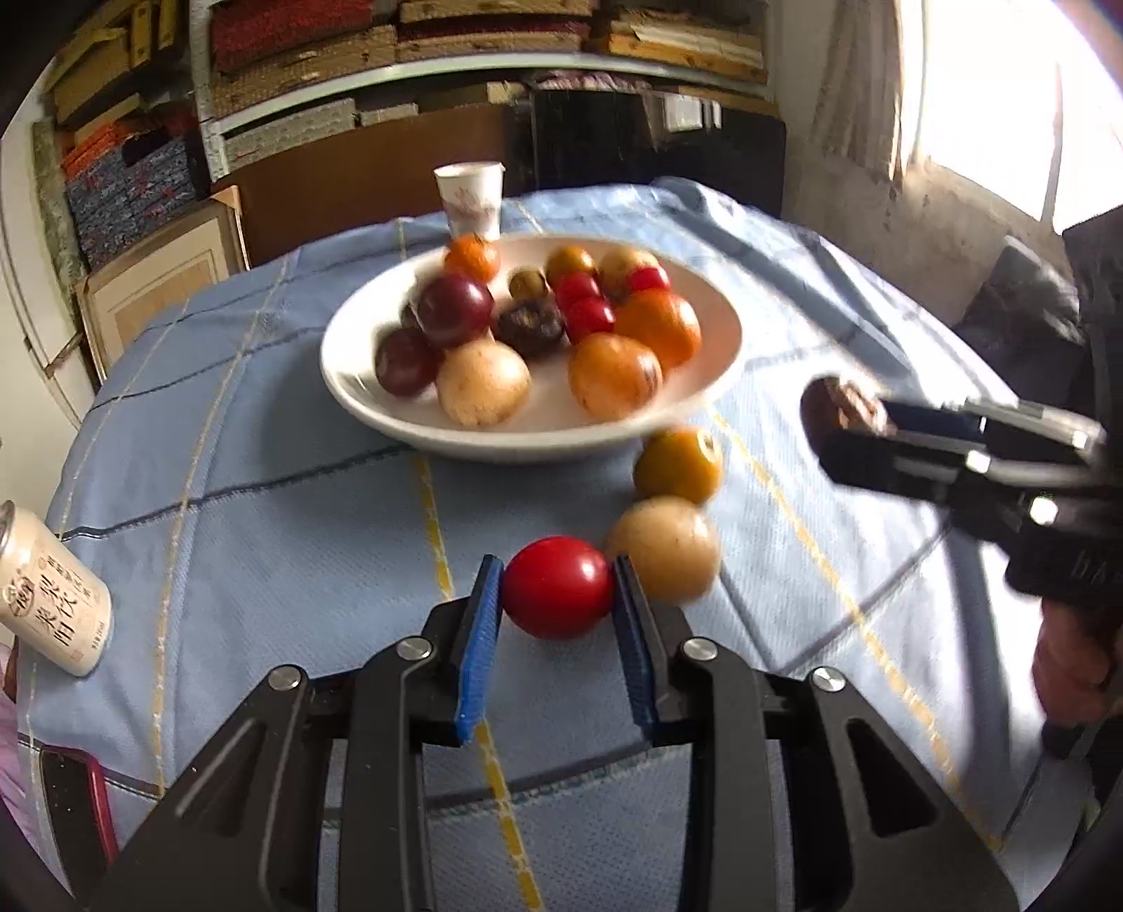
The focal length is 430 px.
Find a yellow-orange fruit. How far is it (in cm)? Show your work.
Pixel: (678, 465)
Edges: (638, 457), (722, 470)
Apparent size = √((722 − 638)² + (470 − 457)²) = 85 px
Real size ≈ 3.5 cm
Depth = focal length × real size / apparent size = 430 × 3.5 / 85 = 17.7 cm
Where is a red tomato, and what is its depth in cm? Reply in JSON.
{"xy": [556, 588], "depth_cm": 10.7}
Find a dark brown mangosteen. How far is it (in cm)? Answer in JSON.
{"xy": [836, 412], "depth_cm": 11.2}
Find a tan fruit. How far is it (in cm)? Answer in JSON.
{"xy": [664, 549], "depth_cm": 14.0}
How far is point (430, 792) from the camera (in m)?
0.11
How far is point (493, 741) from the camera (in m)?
0.12
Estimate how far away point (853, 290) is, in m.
0.35
